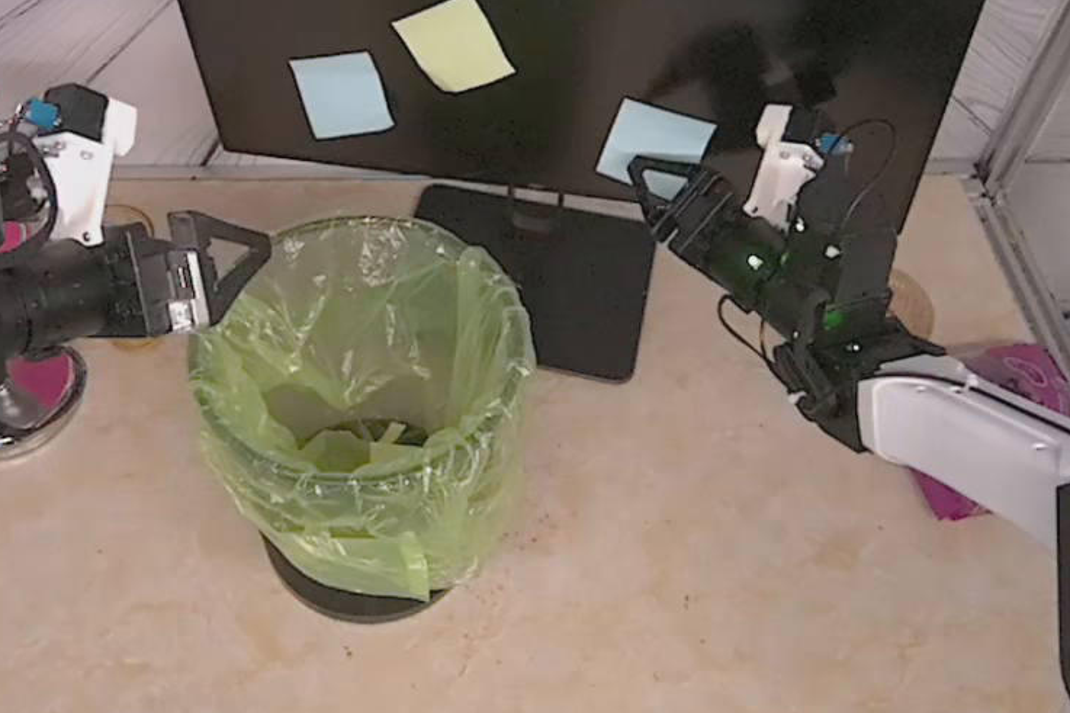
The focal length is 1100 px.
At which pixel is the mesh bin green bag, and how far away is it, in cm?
(360, 379), 89.2 cm
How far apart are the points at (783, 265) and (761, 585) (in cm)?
33.1
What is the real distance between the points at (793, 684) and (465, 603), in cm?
26.6
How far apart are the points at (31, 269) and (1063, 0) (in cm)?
102.4
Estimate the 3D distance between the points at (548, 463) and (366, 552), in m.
0.326
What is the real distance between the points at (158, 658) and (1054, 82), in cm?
103.7
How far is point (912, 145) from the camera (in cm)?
83.0
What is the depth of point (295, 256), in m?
0.823
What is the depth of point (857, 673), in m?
0.875
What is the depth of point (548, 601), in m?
0.914
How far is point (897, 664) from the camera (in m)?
0.876
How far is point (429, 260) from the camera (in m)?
0.824
